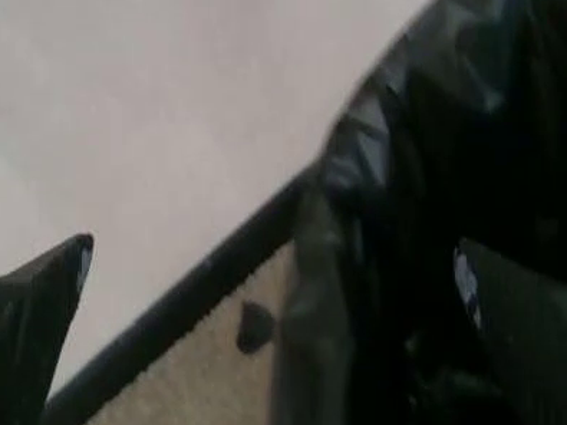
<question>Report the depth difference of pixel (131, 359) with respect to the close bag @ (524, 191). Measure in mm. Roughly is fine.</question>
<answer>Approx. 204 millimetres.</answer>
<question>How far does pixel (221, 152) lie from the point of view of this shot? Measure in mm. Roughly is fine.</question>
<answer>Approx. 411 millimetres.</answer>
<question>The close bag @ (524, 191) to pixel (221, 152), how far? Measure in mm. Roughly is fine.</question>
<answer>Approx. 246 millimetres.</answer>
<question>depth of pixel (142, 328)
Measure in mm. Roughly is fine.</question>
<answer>Approx. 435 millimetres.</answer>
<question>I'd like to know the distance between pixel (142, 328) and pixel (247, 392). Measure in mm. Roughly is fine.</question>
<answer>Approx. 112 millimetres.</answer>
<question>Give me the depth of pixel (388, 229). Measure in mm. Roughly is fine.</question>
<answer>Approx. 198 millimetres.</answer>
